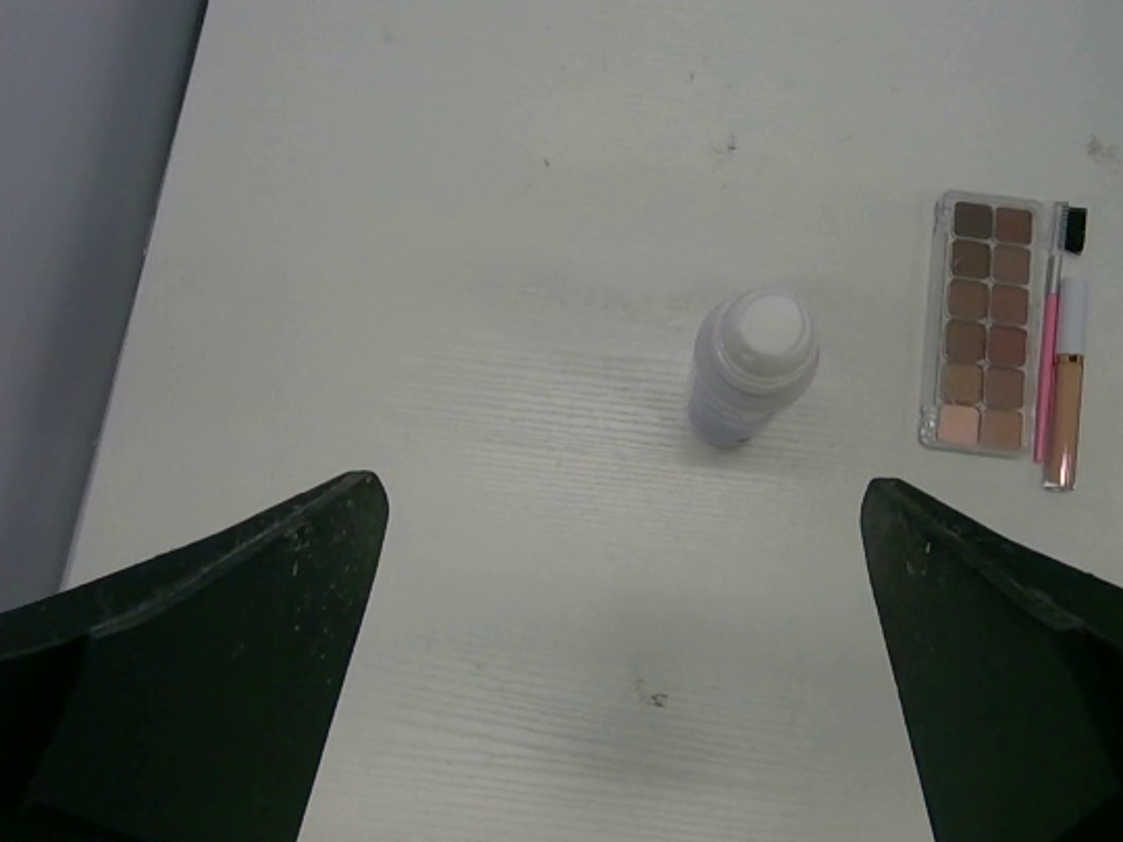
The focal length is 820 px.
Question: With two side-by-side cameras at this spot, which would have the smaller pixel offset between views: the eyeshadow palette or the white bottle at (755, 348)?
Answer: The eyeshadow palette.

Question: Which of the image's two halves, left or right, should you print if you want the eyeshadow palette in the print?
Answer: Right.

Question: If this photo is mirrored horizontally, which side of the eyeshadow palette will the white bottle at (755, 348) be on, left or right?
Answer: Right.

